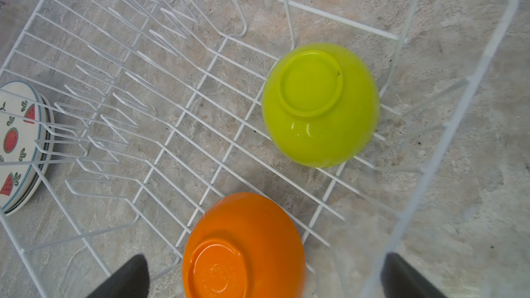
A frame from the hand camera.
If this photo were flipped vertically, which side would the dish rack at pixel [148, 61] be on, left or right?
left
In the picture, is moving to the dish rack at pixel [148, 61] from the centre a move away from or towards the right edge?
away from
